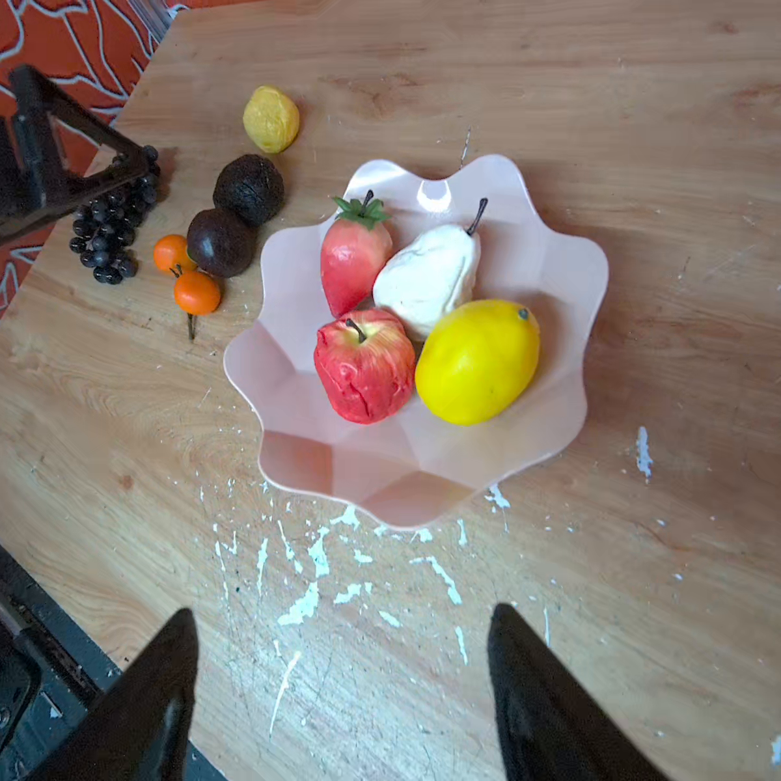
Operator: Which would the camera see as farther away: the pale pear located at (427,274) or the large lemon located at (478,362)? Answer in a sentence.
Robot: Looking at the pale pear located at (427,274) and the large lemon located at (478,362), the one further back is the pale pear.
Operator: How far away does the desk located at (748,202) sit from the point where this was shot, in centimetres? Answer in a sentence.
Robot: The estimated depth of the desk located at (748,202) from the camera is 29.3cm.
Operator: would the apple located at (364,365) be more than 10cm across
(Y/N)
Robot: N
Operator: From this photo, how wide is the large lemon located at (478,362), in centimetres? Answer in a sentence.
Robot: For the large lemon located at (478,362), the width is 7.9cm.
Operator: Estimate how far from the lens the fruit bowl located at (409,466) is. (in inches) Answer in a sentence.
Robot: The fruit bowl located at (409,466) has a depth from the camera of 11.6in.
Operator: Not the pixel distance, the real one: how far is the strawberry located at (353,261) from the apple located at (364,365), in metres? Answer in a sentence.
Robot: Measured point to point, the strawberry located at (353,261) and the apple located at (364,365) are 0.074m apart.
